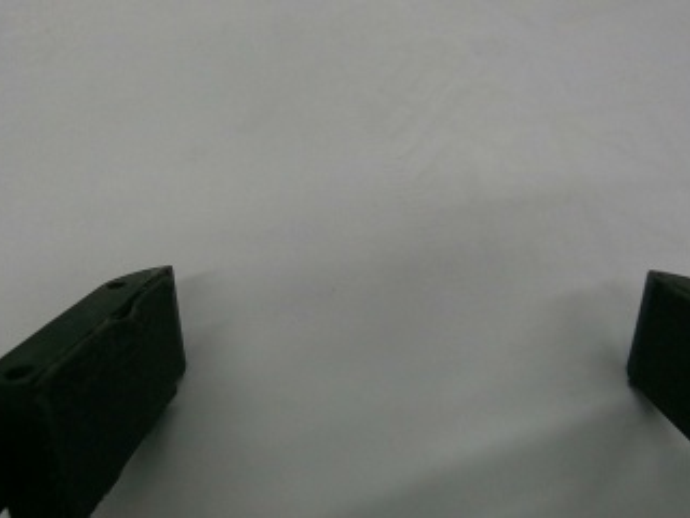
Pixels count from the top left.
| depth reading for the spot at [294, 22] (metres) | 0.155 |
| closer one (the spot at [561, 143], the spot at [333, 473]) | spot at [333, 473] |
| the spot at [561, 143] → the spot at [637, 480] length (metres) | 0.085 |
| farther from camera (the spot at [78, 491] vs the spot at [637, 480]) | spot at [637, 480] |
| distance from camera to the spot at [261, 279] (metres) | 0.115 |
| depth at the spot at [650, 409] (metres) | 0.098 |
